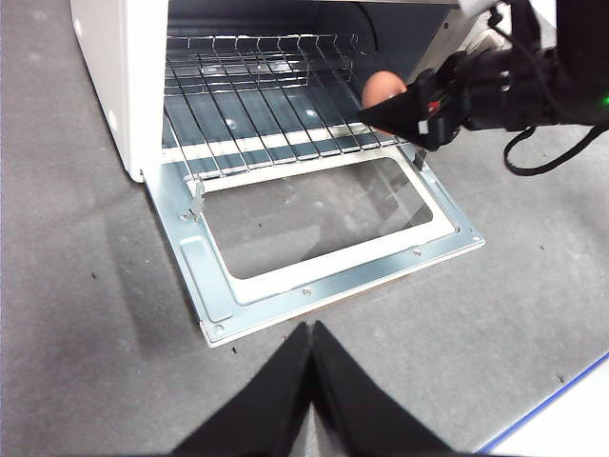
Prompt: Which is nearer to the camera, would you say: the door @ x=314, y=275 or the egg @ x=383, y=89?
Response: door

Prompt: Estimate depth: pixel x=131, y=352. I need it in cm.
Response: 31.7

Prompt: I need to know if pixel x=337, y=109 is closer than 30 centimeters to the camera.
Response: No.

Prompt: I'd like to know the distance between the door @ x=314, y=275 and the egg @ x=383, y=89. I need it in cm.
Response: 20.1

